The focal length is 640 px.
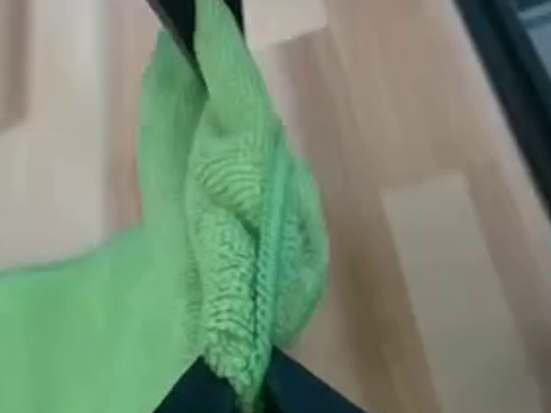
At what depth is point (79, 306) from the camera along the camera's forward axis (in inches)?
11.30

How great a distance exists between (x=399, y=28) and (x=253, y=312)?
243mm

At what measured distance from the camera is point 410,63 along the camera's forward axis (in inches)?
11.98

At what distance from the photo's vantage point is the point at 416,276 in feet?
0.83

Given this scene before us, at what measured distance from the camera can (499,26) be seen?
30.3 cm

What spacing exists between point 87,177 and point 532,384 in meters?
0.23

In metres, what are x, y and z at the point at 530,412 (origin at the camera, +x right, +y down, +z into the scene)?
(0.084, 0.069, 0.219)

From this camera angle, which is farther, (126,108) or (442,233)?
(126,108)

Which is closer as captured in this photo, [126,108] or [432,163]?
[432,163]

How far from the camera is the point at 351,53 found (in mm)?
317

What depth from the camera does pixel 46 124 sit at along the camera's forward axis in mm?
357

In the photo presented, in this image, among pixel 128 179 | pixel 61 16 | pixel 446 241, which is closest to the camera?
pixel 446 241

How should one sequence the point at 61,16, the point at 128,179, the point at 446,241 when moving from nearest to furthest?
the point at 446,241
the point at 128,179
the point at 61,16

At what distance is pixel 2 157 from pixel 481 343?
0.890 ft

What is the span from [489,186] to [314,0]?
0.14 m

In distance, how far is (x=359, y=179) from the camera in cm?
28.2

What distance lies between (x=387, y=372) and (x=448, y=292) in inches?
1.49

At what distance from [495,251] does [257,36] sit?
0.543 ft

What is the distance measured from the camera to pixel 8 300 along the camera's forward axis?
0.30 metres

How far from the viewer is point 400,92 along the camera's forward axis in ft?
0.98

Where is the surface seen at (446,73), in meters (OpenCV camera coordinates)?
(0.072, -0.057, 0.296)

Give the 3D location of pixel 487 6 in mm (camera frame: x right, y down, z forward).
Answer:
(93, -89, 310)
